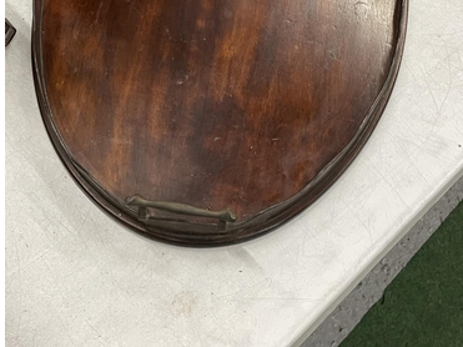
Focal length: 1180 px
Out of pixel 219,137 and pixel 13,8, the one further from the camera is pixel 13,8.
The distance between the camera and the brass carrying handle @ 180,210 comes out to 1.25 metres.
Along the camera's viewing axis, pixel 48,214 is 1.37 metres out.
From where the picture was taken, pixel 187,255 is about 1.34 metres away.
